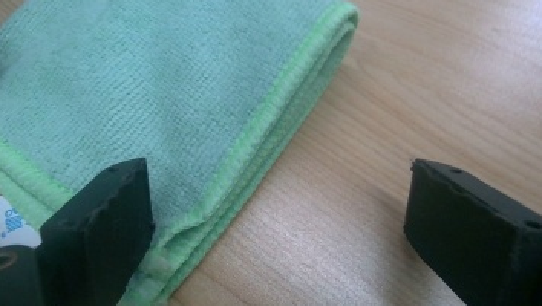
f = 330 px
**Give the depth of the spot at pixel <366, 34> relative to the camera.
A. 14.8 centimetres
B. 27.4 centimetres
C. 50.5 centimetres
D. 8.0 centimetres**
A.

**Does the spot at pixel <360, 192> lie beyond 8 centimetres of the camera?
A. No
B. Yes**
B.

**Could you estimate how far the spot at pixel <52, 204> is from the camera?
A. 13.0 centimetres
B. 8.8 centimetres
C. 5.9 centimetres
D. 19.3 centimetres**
B.

